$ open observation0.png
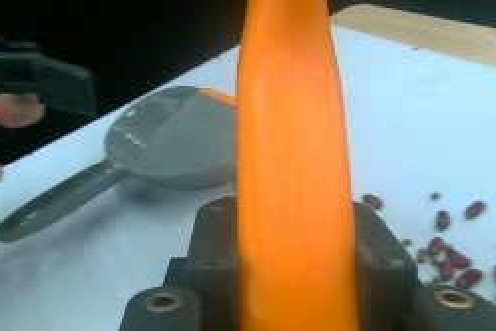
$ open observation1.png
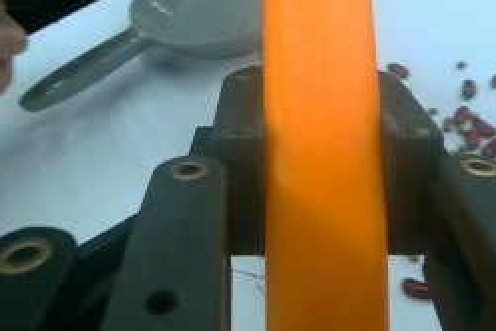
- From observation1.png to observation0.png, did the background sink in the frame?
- yes
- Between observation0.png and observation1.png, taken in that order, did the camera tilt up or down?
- down
